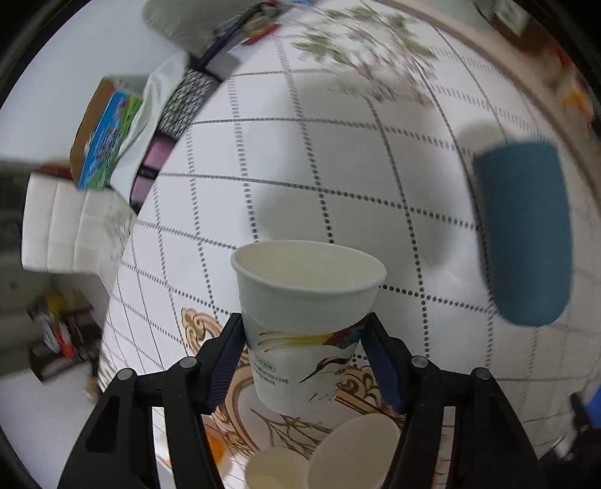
Locate a white paper cup with one point.
=> (306,320)
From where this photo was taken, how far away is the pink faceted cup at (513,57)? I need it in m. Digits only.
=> No pink faceted cup in this image.
Depth to the spot at (465,130), please. I need it in m. Digits only.
=> 0.146
Find a white tablecloth and give the pixel.
=> (300,158)
